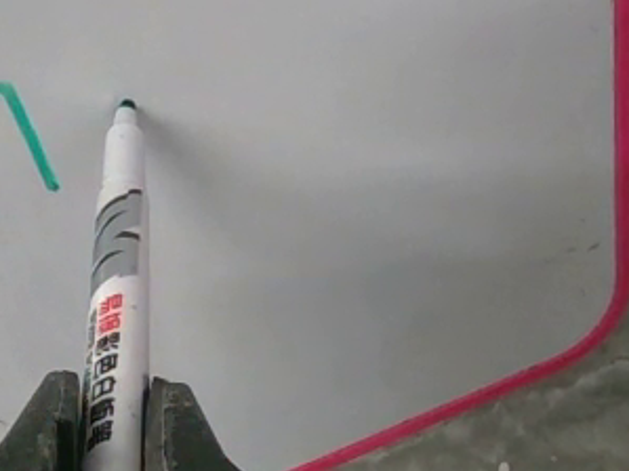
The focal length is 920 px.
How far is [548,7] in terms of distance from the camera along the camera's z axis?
0.221m

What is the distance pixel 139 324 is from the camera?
142mm

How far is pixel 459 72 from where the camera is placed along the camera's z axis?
22.1cm

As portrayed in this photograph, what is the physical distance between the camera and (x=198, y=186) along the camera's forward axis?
0.210 metres

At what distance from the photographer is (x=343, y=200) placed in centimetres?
22.8

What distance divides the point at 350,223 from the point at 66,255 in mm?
71

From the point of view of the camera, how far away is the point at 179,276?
22.1 centimetres

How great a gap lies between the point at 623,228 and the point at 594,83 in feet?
0.154

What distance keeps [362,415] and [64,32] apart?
0.145m

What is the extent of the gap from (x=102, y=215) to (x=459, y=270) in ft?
0.386

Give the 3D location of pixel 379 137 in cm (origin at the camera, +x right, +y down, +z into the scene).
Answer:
(1.4, -2.3, 22.2)

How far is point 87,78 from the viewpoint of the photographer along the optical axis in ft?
0.613

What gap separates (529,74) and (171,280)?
98 mm

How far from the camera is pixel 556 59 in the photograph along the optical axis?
0.230 m

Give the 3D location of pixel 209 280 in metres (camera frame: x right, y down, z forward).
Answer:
(-0.027, 0.011, 0.225)

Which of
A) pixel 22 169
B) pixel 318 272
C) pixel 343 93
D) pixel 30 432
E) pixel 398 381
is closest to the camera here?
pixel 30 432

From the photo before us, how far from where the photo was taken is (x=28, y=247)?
201 mm

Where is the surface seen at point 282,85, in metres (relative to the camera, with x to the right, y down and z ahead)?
(-0.008, -0.033, 0.206)

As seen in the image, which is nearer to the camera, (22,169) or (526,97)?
(22,169)

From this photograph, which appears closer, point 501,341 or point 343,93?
point 343,93

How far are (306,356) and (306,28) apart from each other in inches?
3.62

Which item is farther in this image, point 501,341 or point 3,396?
point 501,341

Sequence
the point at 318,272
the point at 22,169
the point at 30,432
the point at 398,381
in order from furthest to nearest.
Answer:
the point at 398,381, the point at 318,272, the point at 22,169, the point at 30,432
